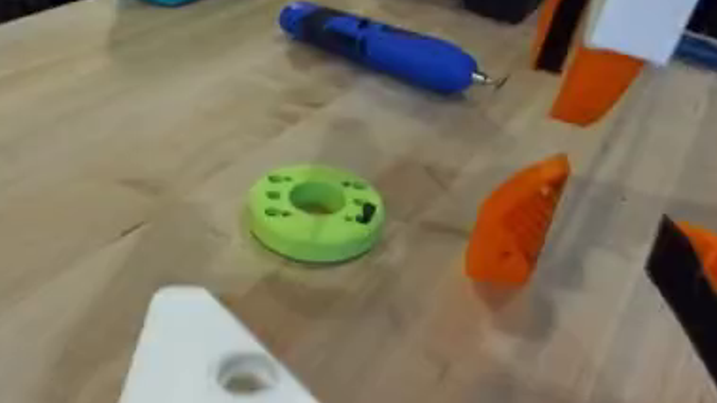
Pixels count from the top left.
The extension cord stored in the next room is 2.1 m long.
Camera distance of the green disc seen at column 316, row 212, in inches? Tell me briefly. Answer: 18.4 inches.
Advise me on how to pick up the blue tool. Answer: Grip it around the handle's middle.
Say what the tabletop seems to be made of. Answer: The tabletop seems to be made of wood.
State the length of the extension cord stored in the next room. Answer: The extension cord is 2.1 m long.
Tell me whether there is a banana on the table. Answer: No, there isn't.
The point at column 72, row 72 or the point at column 157, row 379: which one is nearer the camera? Tell me briefly. Answer: Closer: the point at column 157, row 379
For this image, determine the depth of the point at column 568, row 241. Measure in inches. Answer in a sentence. Answer: It's 19.2 inches away.
Determine whether the blue screwdriver seen at column 379, row 44 is positioned at a distance of less than 10 inches from the camera. Answer yes or no. Answer: no
